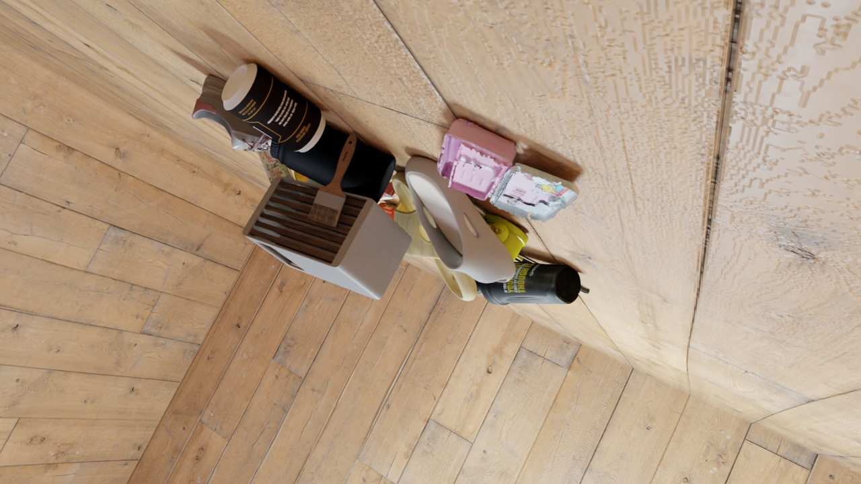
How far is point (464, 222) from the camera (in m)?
0.881
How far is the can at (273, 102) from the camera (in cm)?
83.9
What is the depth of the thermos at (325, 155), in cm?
95.9
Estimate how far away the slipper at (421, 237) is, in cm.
104.8
